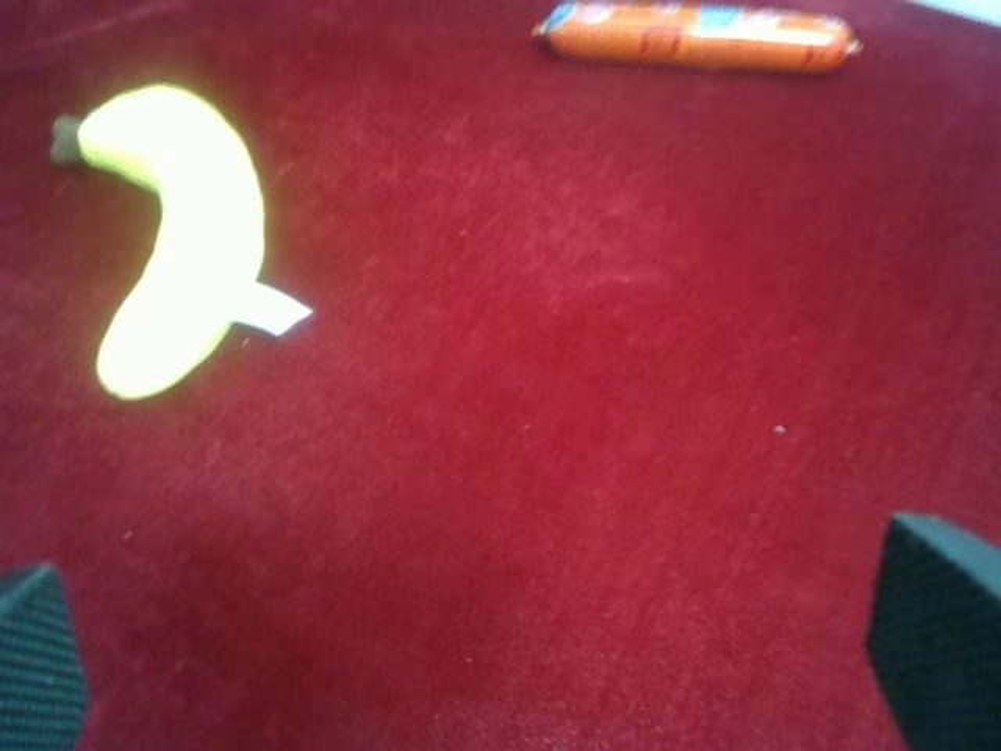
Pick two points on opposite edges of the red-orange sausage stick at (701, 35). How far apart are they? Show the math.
Actual size ≈ 18.0 cm
Endpoints: (539, 25), (860, 46)
Size in pixels = sqrt((860 - 539)^2 + (46 - 25)^2) = 322 px
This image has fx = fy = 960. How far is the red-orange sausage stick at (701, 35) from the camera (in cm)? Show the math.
Depth = focal length * actual size / size in pixels = 960 * 18.0 / 322 = 53.7 cm
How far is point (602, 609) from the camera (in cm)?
38.2
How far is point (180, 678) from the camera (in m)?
0.364
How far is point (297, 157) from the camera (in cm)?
50.8
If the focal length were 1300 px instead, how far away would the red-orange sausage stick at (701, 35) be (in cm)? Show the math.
Depth = focal length * actual size / size in pixels = 1300 * 18.0 / 322 = 72.7 cm
